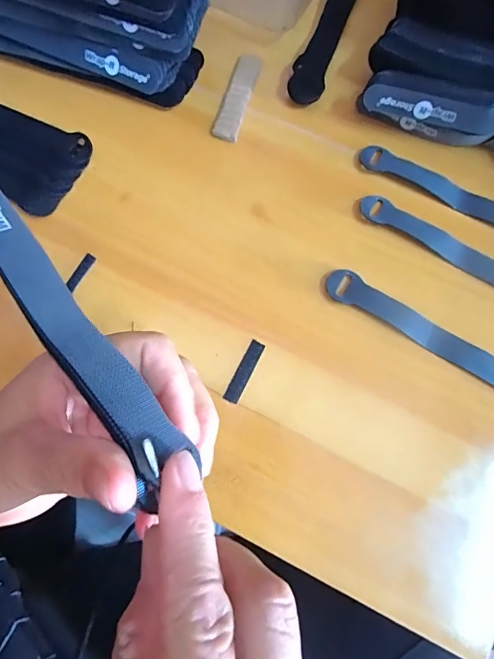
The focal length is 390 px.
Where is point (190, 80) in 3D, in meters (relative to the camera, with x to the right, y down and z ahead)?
(-0.049, -0.216, 0.343)

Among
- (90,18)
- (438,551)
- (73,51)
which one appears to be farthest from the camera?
(73,51)

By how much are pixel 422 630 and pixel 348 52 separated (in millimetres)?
444

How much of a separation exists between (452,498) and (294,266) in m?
0.190

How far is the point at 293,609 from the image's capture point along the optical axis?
11.6 centimetres

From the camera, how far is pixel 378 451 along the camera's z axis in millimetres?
267

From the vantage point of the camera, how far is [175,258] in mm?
304

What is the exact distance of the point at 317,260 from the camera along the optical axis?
302 millimetres

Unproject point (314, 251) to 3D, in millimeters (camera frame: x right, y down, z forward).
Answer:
(52, -61, 305)

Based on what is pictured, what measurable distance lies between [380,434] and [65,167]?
1.027 feet

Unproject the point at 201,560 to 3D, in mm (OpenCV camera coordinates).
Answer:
(-13, 66, 113)

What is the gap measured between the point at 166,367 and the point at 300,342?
0.143m

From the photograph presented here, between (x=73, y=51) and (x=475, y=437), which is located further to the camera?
(x=73, y=51)

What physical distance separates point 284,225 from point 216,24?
204 mm

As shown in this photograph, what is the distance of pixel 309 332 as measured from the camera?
287 millimetres

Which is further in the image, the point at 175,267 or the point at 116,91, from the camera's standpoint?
the point at 116,91

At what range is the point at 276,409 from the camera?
27.4 cm

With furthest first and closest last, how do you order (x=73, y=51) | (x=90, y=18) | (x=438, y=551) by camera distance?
(x=73, y=51), (x=90, y=18), (x=438, y=551)

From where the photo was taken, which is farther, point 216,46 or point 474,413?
point 216,46

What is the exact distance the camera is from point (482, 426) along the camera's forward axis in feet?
0.881

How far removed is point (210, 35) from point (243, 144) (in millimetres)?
115

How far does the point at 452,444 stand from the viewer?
0.266m

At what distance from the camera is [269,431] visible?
271mm
